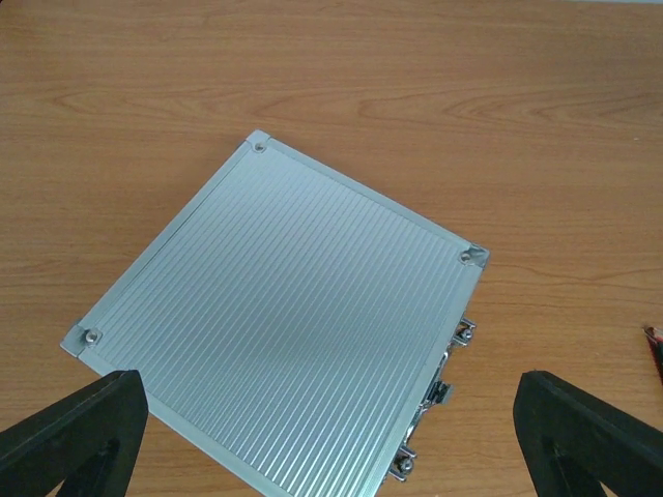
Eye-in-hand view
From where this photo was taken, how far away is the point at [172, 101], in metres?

Close to 0.413 m.

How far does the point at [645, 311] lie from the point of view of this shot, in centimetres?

The camera is 33.6 cm from the point at [645, 311].

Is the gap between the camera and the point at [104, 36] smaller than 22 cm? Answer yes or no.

no

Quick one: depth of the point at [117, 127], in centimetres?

I'd say 39.6 cm.

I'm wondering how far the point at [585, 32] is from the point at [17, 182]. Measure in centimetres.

Roughly 64.3 cm.

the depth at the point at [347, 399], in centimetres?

Depth: 23.7 cm.

